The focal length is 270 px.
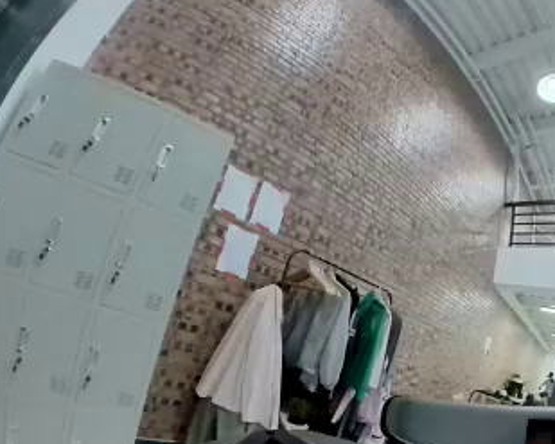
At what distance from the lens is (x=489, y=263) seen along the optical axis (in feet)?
12.00

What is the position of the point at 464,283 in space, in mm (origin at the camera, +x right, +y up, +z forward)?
(2489, -697, 3126)

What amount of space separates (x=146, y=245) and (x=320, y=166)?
1425 mm

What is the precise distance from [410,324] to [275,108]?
7.621 ft

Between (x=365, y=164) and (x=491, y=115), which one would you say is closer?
(x=365, y=164)

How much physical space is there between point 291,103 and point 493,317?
4.63 metres

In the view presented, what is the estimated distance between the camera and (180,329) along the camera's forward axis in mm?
1414

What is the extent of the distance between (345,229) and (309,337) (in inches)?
38.21

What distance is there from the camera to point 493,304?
3717mm

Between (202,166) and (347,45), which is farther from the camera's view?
(347,45)

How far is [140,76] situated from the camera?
4.928 ft

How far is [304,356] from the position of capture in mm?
1373

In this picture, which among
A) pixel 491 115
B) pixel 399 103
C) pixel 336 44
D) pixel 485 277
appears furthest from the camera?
pixel 491 115

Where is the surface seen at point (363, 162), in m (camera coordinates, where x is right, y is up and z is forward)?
(0.724, 0.520, 2.304)

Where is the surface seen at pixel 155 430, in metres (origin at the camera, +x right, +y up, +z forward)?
(-0.755, -1.211, 1.219)

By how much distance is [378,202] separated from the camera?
2344 mm

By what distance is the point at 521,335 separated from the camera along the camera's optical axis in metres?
4.89

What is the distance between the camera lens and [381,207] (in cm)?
236.0

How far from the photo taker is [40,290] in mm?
801

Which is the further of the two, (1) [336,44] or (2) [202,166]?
(1) [336,44]

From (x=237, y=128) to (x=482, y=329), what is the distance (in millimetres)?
4483

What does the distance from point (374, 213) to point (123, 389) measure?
2.19 meters

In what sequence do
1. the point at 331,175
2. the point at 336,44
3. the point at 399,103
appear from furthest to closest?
1. the point at 399,103
2. the point at 336,44
3. the point at 331,175
